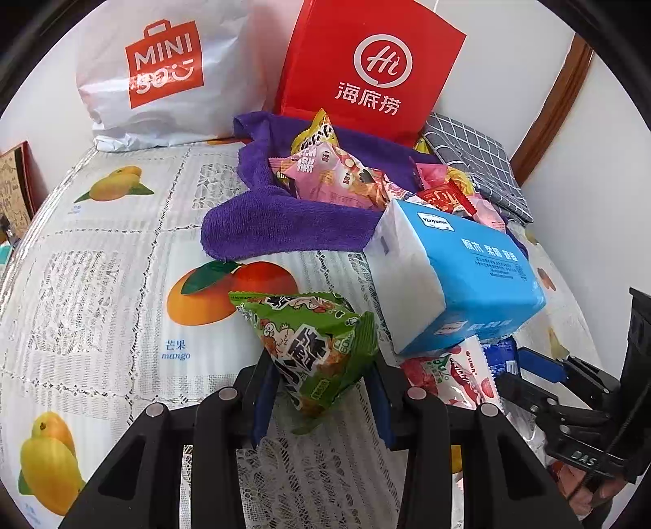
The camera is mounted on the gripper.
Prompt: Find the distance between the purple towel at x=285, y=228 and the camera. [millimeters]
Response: 161

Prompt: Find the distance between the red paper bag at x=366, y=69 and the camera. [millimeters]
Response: 233

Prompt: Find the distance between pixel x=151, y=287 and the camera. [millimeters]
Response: 128

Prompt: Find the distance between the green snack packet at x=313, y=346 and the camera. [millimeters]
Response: 87

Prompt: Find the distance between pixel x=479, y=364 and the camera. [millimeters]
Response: 138

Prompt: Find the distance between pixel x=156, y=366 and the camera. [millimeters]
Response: 104

